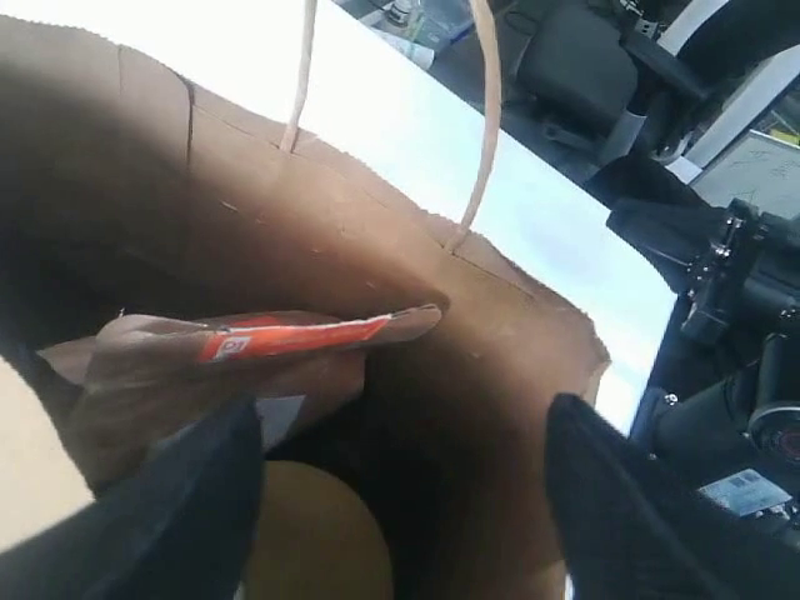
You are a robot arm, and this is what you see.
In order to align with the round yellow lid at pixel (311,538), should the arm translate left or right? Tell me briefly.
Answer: To grasp the round yellow lid at pixel (311,538), the jaws have to slide left.
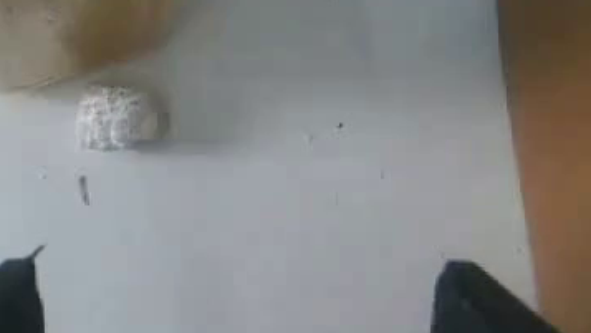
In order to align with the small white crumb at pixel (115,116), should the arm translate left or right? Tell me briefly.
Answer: To grasp the small white crumb at pixel (115,116), the jaws have to slide left.
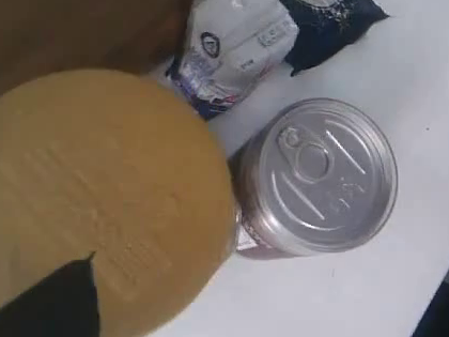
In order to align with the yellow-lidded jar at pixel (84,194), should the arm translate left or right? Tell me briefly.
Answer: To grasp the yellow-lidded jar at pixel (84,194), the jaws have to slide left.
